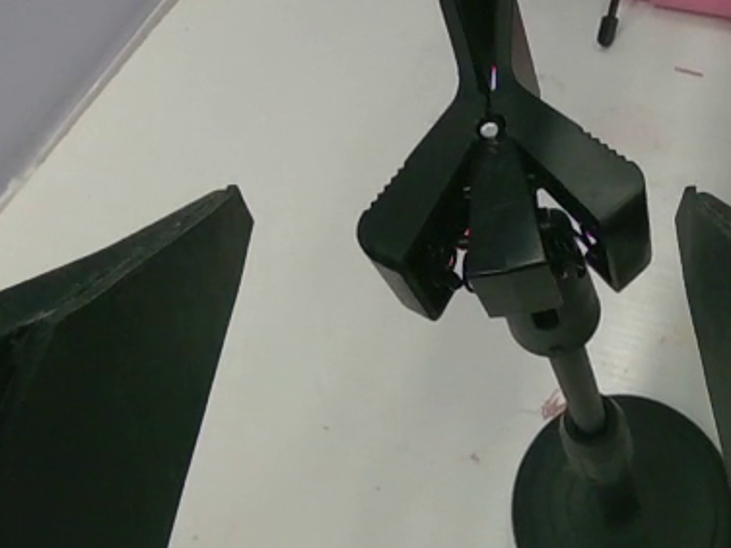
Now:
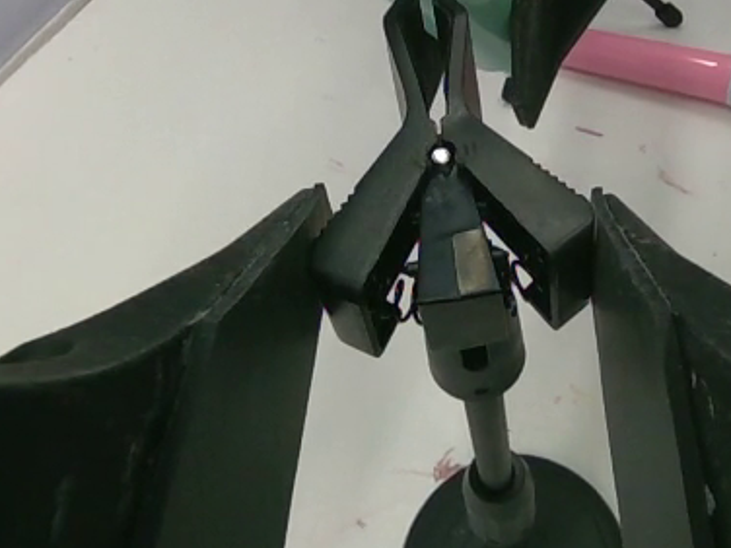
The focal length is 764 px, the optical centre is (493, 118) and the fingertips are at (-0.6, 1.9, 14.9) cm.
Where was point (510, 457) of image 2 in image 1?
[601, 403]
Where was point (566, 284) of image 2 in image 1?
[623, 249]
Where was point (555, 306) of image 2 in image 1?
[613, 269]
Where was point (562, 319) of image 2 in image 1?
[623, 281]
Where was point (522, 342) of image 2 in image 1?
[597, 299]
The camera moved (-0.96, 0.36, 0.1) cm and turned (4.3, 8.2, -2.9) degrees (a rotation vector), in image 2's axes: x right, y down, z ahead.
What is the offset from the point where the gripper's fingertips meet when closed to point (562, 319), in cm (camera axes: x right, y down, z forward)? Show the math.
Match in image 1: (623, 281)
Lens distortion: small
Corrected for the turn = (623, 281) rotated by (-4.3, -8.2, 2.9) degrees = (504, 343)
Parallax in x = 504 - 562 = -58 px
Pixels from centre = 504 - 493 = 11 px
Depth = (focal length * move right - pixels from centre * move ahead) / parallax = (764 * (-0.96) - 11 * 0.1) / (-58) = (-733.44 - 1.1) / (-58) = -734.54 / (-58) = 12.7 cm
Right of the camera = (x - centre x) * depth / focal length = (562 - 493) * 12.7 / 764 = 1.1 cm
Down from the camera = (y - centre y) * depth / focal length = (319 - 118) * 12.7 / 764 = 3.3 cm
Offset = (right, down, depth) - fingertips = (1.1, 3.3, 12.7) - (-0.6, 1.9, 14.9) = (1.7, 1.4, -2.2) cm
Between the fingers? maybe
